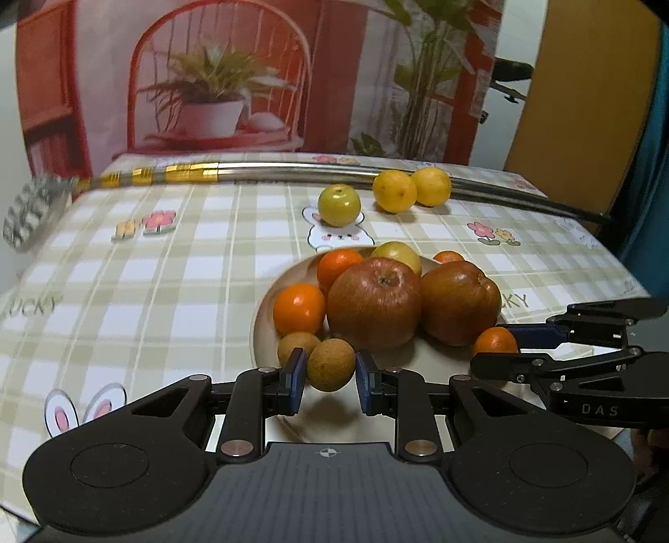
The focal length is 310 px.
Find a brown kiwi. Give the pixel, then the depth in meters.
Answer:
(331,364), 0.131 meters

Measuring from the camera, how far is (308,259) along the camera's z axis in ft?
0.808

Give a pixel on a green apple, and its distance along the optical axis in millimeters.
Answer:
[339,205], 316 millimeters

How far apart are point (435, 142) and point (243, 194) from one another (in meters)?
0.626

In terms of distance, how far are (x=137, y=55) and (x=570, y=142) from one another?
3.307 feet

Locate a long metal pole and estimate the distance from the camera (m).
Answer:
(293, 172), 0.404 m

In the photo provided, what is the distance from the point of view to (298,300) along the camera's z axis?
0.195m

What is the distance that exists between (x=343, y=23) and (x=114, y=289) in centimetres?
68.2

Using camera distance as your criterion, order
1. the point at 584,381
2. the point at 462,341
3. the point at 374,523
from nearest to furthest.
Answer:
1. the point at 374,523
2. the point at 584,381
3. the point at 462,341

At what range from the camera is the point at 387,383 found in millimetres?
105

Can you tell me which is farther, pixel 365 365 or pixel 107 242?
pixel 107 242

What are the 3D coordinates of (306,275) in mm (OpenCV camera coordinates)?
(-18, -3, 243)

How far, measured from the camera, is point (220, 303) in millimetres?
234

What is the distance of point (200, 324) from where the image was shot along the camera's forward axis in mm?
217

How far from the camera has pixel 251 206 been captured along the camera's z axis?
13.93 inches

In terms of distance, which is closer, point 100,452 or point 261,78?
point 100,452

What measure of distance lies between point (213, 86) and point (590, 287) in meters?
0.797

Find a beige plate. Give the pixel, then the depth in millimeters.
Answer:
[268, 301], 208 millimeters

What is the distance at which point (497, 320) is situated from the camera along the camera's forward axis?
20.6cm

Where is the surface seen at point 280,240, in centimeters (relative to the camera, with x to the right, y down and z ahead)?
(-5.0, -4.0, 30.9)

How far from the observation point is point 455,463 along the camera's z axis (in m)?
0.052
